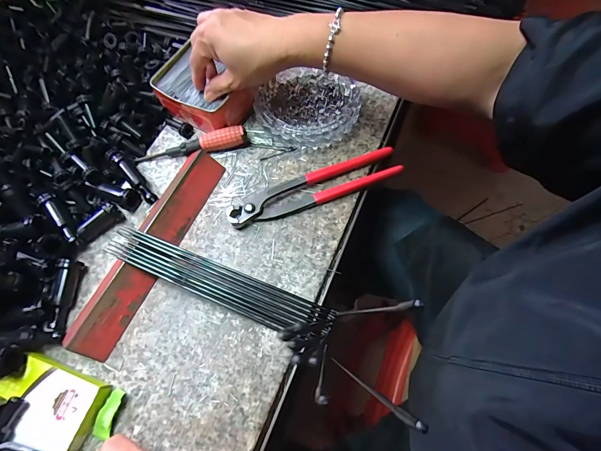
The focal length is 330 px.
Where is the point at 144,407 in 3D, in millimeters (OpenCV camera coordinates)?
(-139, 162, 298)

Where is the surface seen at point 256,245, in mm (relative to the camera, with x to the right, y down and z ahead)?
(-47, 21, 357)

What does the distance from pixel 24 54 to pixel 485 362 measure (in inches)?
25.35

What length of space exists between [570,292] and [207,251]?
31.3 cm

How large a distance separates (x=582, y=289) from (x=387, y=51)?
238mm

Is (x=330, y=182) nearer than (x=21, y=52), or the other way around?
(x=330, y=182)

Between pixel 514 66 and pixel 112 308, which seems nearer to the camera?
pixel 514 66

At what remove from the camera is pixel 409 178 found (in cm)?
127.8

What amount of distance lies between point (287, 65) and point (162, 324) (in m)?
0.280

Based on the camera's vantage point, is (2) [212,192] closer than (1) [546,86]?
No

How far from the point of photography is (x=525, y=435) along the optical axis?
0.703 ft

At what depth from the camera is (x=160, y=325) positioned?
1.071ft

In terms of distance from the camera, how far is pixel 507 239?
1.245 meters

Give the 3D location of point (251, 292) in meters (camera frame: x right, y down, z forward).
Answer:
(-0.048, 0.066, 0.329)

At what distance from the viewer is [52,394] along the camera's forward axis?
0.941 ft

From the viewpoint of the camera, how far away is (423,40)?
10.92 inches

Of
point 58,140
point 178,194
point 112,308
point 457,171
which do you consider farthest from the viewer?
point 457,171

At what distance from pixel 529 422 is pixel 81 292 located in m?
0.399

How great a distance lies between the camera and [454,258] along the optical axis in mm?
467

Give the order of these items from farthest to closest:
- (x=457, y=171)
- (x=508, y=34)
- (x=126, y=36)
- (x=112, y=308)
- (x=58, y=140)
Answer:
(x=457, y=171) > (x=126, y=36) > (x=58, y=140) > (x=112, y=308) > (x=508, y=34)

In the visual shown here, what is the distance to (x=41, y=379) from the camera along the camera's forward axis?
0.292 metres

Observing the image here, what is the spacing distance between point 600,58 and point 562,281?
153 millimetres

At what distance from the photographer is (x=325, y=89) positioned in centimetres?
42.3
